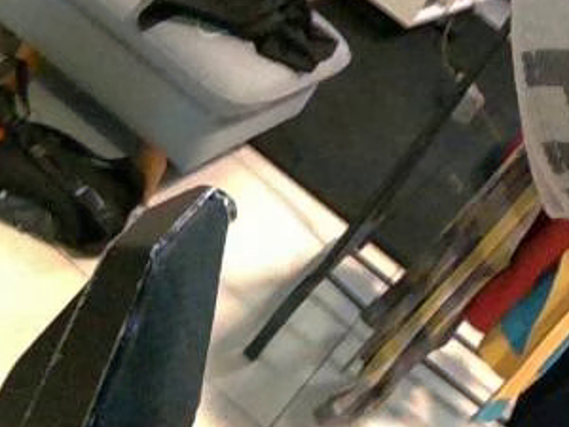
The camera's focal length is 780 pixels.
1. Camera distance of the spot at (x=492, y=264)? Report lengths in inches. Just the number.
39.0
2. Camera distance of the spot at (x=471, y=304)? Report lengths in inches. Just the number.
40.9
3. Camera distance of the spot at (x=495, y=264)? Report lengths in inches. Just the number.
39.0
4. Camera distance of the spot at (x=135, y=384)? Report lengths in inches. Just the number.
3.3
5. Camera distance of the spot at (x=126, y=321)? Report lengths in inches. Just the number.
3.2
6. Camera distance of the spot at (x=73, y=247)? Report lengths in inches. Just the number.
45.2
